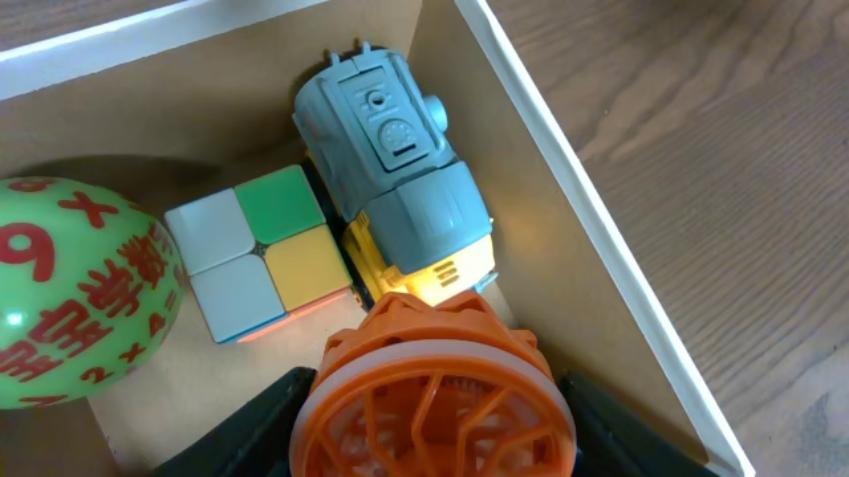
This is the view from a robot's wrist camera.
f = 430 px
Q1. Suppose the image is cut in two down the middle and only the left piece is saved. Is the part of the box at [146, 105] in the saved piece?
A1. yes

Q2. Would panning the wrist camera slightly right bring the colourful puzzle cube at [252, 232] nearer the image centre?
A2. no

